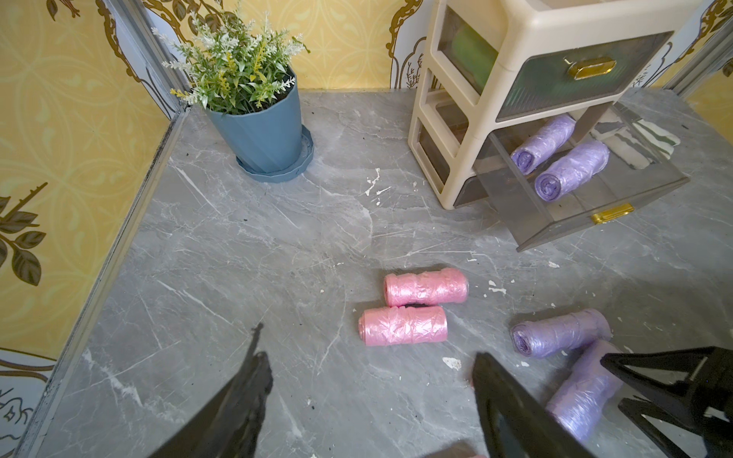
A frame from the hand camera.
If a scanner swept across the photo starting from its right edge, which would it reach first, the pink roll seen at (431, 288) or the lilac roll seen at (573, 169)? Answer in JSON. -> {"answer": "the lilac roll"}
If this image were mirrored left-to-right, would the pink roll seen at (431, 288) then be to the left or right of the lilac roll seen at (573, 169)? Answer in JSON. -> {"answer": "right"}
